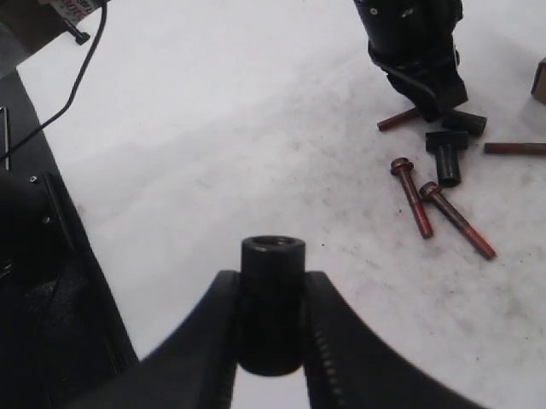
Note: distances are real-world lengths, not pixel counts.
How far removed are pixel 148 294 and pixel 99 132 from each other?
24.0cm

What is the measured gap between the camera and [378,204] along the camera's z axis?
37.4 centimetres

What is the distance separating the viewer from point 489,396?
0.932 ft

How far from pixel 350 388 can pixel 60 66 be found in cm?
68.9

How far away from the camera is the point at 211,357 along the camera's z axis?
2.91 inches

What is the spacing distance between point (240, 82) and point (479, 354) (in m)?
0.369

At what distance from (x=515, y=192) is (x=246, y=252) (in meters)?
0.312

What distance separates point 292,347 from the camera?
0.352 ft

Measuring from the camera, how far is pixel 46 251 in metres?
0.453

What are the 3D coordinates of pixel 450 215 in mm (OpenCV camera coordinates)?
(145, 24, 342)

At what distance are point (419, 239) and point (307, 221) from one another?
0.098m

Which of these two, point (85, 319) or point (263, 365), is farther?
point (85, 319)

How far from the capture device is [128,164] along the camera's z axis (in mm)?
491

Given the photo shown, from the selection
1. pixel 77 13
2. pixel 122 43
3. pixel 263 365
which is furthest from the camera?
pixel 77 13

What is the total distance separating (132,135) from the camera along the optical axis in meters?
0.513

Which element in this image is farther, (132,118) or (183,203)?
(132,118)

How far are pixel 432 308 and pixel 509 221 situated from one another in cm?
9.4

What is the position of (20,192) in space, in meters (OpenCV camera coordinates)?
(-0.271, 0.008, 0.452)

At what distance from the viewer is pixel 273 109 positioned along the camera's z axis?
1.531ft

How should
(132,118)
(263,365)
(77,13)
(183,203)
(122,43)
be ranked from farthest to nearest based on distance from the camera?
(77,13)
(122,43)
(132,118)
(183,203)
(263,365)

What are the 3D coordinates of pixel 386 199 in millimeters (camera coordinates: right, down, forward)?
(102, 13, 375)

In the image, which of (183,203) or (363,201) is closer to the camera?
(363,201)

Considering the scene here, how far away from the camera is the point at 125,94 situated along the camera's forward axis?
55.5cm
